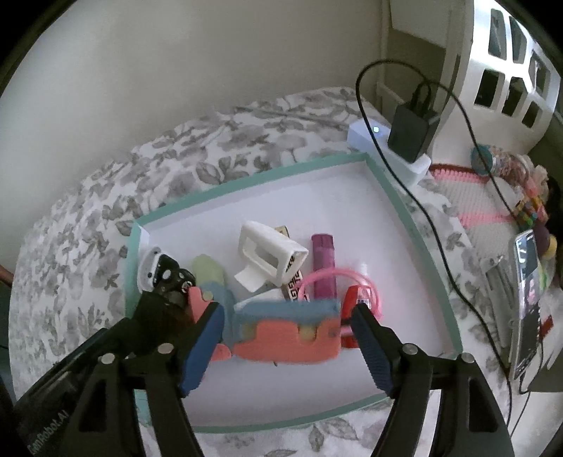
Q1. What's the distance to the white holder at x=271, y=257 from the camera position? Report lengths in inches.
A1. The white holder at x=271, y=257 sits about 6.8 inches away.

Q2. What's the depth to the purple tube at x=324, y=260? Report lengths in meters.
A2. Somewhere near 0.190 meters.

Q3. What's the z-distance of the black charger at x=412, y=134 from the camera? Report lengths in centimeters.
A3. 18.1 centimeters, roughly.

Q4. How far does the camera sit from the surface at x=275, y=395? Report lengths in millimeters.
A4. I'd estimate 154 millimeters.

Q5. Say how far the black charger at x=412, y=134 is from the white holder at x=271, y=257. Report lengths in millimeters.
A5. Just about 198 millimeters.

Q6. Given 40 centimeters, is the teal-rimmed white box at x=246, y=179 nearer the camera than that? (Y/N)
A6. Y

